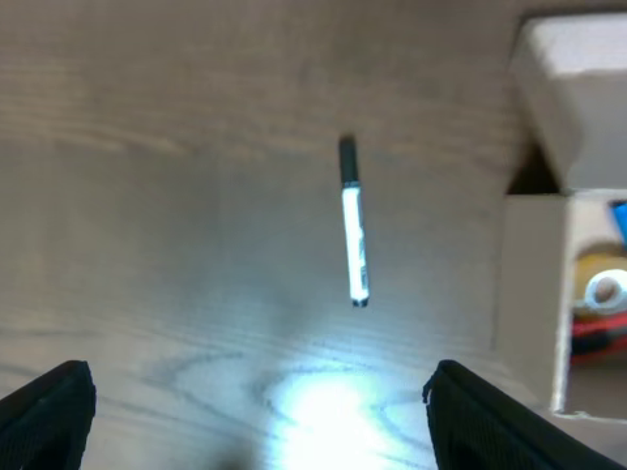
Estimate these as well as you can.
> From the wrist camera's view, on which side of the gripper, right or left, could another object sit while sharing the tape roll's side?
right
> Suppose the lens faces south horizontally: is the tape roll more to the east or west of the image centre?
west
